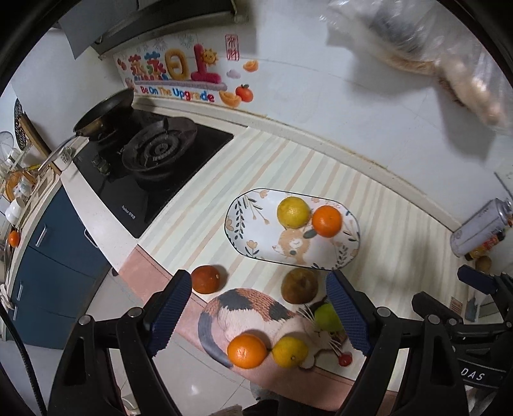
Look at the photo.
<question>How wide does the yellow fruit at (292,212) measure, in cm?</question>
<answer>6.5 centimetres</answer>
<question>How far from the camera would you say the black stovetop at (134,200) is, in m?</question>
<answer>0.454 metres</answer>
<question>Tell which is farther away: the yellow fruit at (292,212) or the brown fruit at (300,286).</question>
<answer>the yellow fruit</answer>
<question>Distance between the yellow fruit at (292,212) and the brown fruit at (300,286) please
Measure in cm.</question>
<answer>13.4 centimetres</answer>
